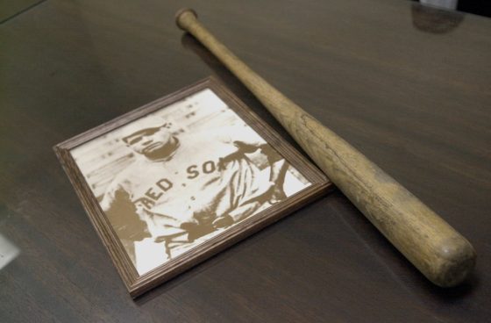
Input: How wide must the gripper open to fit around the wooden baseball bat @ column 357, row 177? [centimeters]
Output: 5.6 cm
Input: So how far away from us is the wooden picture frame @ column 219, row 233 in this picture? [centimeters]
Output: 108.7 cm
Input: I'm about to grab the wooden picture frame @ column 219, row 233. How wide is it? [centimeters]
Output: 25.8 cm
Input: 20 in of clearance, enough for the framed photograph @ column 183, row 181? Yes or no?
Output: Yes
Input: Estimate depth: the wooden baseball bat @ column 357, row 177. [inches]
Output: 41.7 in
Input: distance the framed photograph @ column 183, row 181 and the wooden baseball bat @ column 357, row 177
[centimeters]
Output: 27.6 cm
